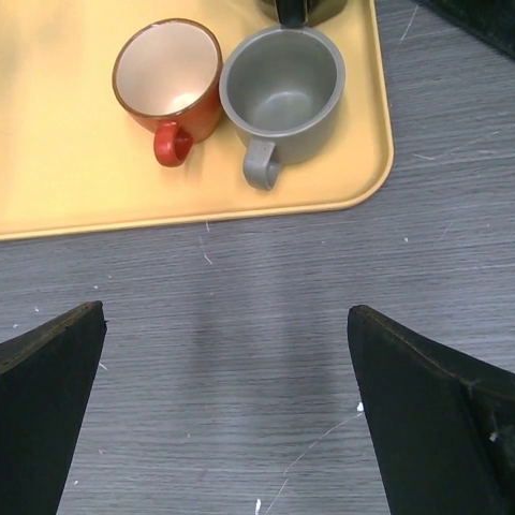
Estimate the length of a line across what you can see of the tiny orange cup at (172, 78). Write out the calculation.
Physical span: about 7.1 cm
Edges: (141, 30), (210, 134)
Apparent span = sqrt((210 - 141)^2 + (134 - 30)^2) = 125 px
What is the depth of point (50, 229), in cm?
28.7
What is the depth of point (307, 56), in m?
0.236
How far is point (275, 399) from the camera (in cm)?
24.1
